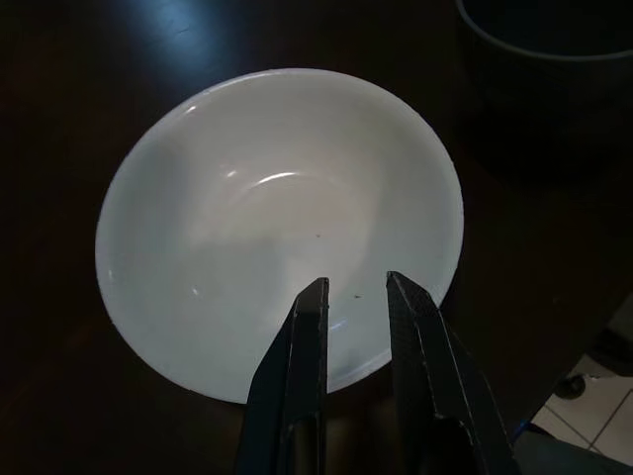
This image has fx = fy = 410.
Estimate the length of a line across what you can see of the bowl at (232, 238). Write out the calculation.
True size ≈ 15.4 cm
Opposite edges: (96, 256), (462, 210)
Apparent size = √((462 − 96)² + (256 − 210)²) = 369 px
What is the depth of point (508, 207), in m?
0.217
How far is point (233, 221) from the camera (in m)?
0.213
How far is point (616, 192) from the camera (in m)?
0.218
